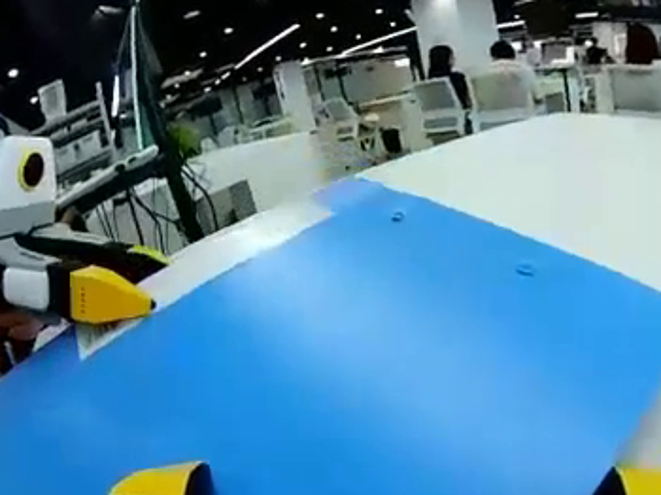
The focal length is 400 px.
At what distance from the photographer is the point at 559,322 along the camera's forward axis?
12.3 centimetres

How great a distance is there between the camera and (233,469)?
0.354 feet

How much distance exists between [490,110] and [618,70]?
0.922m

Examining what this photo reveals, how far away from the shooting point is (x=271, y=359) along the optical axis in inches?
5.80

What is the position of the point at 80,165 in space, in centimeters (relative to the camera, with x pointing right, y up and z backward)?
(-295.5, 102.0, -394.4)

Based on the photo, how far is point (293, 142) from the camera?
204.5 cm

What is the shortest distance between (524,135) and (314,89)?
5.397 m

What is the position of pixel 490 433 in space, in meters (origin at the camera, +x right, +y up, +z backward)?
(0.044, -0.053, -0.098)

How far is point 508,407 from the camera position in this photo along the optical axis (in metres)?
0.103

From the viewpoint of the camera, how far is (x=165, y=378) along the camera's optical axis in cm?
15.1

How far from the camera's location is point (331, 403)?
4.84 inches

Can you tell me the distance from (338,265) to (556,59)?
353.8cm

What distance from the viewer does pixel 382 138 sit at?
4.959 meters

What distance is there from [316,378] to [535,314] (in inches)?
3.23

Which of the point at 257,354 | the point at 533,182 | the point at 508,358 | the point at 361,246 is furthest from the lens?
the point at 533,182

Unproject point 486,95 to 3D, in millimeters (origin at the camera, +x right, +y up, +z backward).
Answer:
(987, 1040, -2383)

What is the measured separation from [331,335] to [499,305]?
0.065 m

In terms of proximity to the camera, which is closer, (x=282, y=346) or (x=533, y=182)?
(x=282, y=346)

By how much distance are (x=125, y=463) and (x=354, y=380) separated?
9.0 centimetres

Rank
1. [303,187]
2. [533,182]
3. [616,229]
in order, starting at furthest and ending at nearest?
[303,187] → [533,182] → [616,229]

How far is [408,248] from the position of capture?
0.186 metres
